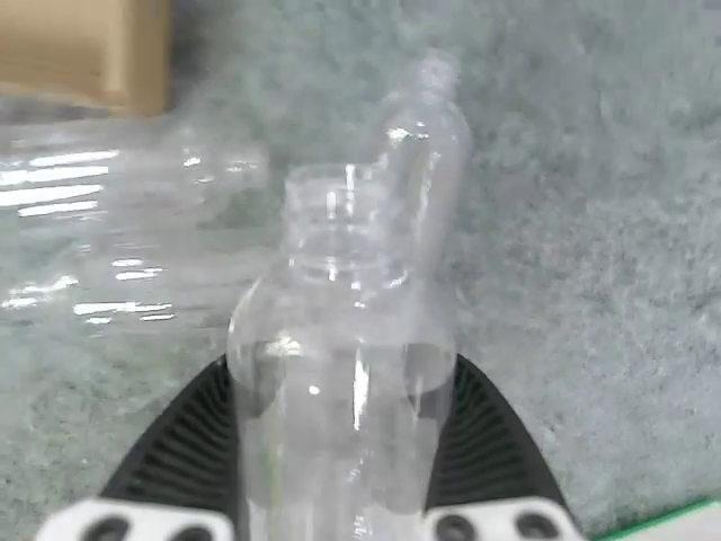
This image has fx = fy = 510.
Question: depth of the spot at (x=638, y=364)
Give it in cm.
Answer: Approx. 26.1 cm.

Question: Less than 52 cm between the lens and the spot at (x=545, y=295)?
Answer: Yes.

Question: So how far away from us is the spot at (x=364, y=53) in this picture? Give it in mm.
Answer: Approx. 215 mm.

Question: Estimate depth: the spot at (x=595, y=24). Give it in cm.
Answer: Approx. 22.4 cm.

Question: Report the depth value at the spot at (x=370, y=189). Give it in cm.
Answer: Approx. 20.9 cm.

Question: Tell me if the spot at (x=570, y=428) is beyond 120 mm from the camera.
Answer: Yes.

